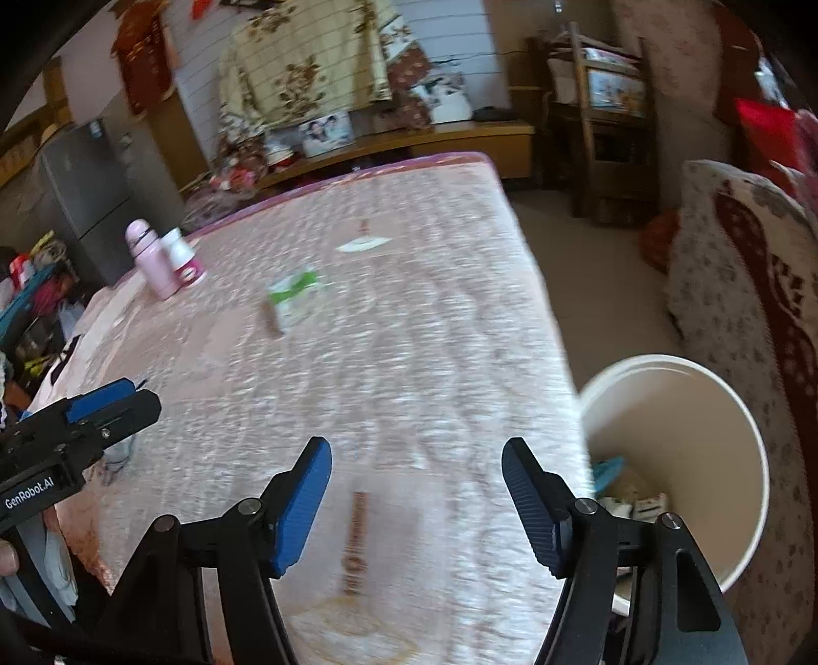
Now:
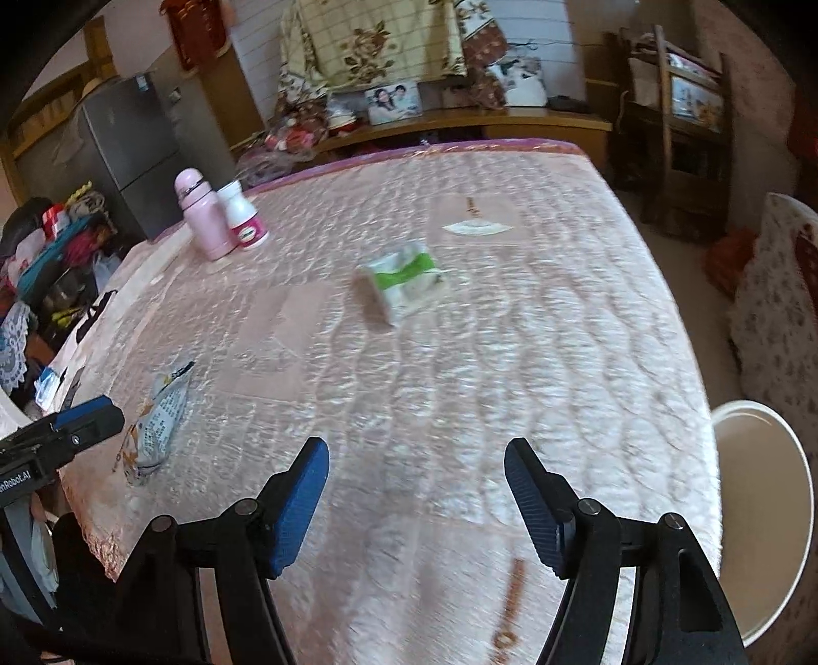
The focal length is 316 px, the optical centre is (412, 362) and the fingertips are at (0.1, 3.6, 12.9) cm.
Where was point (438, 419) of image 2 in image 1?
[307, 393]
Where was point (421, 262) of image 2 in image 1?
[306, 279]
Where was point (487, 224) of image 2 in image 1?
[372, 239]
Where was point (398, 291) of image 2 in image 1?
[286, 304]
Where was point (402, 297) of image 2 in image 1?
[289, 309]
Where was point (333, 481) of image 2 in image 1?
[237, 447]
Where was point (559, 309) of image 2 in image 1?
[414, 297]
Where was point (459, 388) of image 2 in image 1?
[324, 369]
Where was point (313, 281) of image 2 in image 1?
[235, 307]
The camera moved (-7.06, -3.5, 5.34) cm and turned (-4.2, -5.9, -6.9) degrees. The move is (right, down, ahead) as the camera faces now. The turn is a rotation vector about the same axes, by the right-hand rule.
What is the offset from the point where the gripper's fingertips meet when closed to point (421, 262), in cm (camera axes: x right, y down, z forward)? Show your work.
Same point in image 1: (306, 279)
Lens distortion: too large to triangulate
Depth: about 24.4 cm
Right of the camera: about 0.7 cm
Down from the camera: about -8.1 cm
Offset = (right, down, depth) - fingertips = (0.7, -8.1, 24.4) - (0.1, 3.6, 12.9) = (0.6, -11.7, 11.5) cm
Between the fingers? no
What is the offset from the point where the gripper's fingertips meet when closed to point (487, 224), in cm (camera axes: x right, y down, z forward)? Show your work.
Same point in image 1: (372, 239)
Lens distortion: too large to triangulate
Depth: about 30.4 cm
Right of the camera: about 8.0 cm
Down from the camera: about -14.6 cm
Offset = (right, down, depth) - fingertips = (8.0, -14.6, 30.4) - (0.1, 3.6, 12.9) = (7.9, -18.2, 17.5) cm
Between the fingers? no
